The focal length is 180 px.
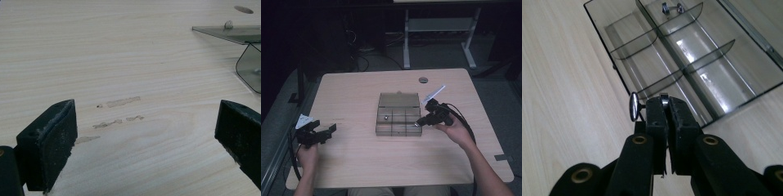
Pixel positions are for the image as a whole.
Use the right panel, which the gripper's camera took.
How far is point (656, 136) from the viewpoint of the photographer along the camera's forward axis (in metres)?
0.076

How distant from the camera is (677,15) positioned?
9.02 inches

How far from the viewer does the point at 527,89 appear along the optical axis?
0.748 feet

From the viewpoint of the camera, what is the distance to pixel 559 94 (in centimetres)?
22.0

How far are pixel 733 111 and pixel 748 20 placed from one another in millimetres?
116

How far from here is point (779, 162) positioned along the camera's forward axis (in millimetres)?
170

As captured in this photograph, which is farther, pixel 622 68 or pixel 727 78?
pixel 622 68

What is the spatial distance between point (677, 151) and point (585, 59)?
7.78 inches

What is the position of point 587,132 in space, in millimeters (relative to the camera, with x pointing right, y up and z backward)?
(-74, -40, -200)

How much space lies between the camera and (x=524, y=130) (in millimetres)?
211

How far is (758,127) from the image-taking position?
0.593 ft

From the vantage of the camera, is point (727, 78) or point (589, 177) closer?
point (589, 177)

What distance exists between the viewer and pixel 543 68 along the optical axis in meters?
0.235

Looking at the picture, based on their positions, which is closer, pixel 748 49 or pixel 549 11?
pixel 748 49

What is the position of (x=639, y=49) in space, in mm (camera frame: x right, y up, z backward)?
(-16, 61, -222)

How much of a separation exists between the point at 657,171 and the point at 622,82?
0.147 m

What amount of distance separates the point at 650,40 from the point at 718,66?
8.8 cm
